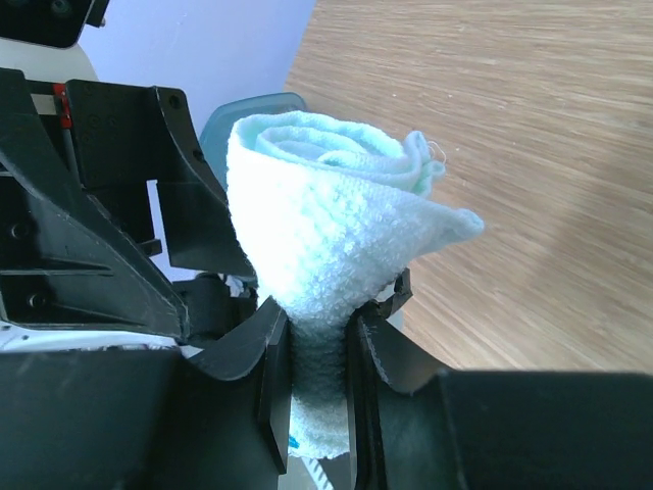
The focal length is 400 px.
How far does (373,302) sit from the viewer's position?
0.119m

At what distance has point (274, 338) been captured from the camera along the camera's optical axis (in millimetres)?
94

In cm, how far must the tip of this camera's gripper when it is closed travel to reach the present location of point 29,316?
12.2

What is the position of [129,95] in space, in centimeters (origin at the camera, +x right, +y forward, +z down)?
(-10.4, 20.6, -7.8)

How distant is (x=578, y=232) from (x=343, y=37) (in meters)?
0.431

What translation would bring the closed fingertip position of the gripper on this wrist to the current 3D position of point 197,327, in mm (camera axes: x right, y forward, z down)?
(-150, 317, 79)

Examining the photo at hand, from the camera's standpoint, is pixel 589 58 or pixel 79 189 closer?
pixel 79 189

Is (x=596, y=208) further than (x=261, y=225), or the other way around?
(x=596, y=208)

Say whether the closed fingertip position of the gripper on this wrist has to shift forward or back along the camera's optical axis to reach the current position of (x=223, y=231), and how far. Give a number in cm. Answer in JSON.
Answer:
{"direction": "forward", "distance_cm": 6.1}

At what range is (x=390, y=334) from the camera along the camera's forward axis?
0.097m

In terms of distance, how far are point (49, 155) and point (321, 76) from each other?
50.4cm

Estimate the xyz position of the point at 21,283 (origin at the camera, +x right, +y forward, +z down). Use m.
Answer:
(-0.125, 0.162, 0.016)

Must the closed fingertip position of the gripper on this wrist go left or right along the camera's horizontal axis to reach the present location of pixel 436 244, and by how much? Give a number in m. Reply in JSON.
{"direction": "right", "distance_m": 0.034}

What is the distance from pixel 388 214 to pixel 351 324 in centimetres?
3.3

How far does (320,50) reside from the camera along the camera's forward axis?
0.611 m

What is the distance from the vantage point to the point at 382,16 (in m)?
0.509

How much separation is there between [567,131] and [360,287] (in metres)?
0.286

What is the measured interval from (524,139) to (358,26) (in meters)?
0.322

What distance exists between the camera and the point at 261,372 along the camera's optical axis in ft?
0.247

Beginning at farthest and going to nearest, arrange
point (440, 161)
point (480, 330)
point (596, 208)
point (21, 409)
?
point (440, 161) → point (480, 330) → point (596, 208) → point (21, 409)

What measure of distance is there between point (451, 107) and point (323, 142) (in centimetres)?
32.5

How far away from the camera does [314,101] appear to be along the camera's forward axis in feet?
1.970

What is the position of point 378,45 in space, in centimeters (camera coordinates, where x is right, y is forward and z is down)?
(6.4, 50.6, -25.4)

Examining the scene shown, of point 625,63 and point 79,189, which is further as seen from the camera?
point 625,63

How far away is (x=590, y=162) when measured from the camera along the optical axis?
292 millimetres

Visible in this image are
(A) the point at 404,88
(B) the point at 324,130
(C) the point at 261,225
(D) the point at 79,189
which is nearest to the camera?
(C) the point at 261,225

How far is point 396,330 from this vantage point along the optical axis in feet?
0.327
